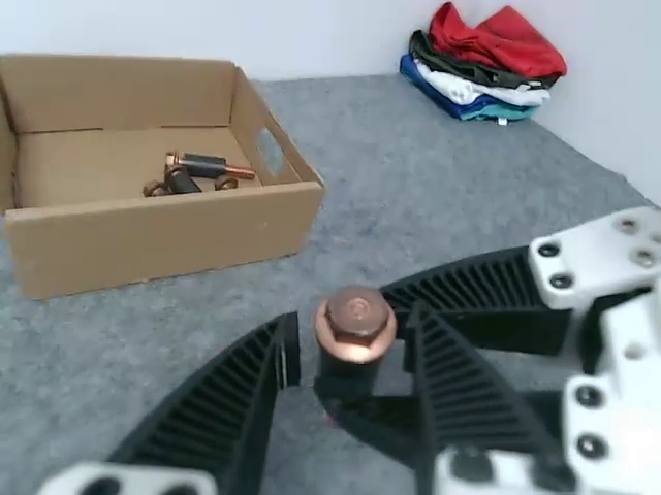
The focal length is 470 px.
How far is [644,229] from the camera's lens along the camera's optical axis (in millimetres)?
115

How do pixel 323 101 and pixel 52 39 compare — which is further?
pixel 323 101

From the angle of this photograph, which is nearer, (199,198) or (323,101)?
(199,198)

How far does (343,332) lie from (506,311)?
4.5 cm

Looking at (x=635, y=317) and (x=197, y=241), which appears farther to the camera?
(x=197, y=241)

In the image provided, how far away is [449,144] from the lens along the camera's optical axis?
22.47 inches

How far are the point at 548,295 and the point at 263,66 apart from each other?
517mm

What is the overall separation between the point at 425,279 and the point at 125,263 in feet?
0.72

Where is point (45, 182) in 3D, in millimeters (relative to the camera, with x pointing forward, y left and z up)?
(351, 212, 49)

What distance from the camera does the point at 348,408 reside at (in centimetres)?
12.6

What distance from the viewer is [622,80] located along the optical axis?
0.59 metres

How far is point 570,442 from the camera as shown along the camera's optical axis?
0.09 m

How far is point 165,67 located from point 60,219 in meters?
0.21

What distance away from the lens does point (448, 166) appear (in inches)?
20.84

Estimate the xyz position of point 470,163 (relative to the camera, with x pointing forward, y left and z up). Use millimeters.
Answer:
(549, -167, 99)

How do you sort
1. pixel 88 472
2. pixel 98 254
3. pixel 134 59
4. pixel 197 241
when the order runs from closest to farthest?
pixel 88 472 < pixel 98 254 < pixel 197 241 < pixel 134 59

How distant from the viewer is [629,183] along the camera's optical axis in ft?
2.02

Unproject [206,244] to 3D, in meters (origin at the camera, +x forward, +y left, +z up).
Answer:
(0.316, 0.083, 0.002)

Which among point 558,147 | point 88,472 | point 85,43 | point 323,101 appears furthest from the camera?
point 558,147

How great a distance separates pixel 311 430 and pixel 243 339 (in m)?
0.17

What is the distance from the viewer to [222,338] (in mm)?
295

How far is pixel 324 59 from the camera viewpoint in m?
0.61

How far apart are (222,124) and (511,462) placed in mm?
442
